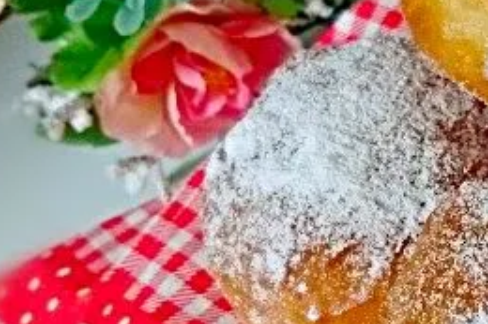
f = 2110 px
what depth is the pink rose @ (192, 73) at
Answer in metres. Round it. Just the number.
0.51
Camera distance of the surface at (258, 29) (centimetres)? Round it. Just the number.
51
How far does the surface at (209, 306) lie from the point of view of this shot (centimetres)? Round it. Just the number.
47
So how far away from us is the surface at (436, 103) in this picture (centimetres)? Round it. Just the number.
44
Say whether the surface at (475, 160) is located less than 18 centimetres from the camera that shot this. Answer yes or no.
no
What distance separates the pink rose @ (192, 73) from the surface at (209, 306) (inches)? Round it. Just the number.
3
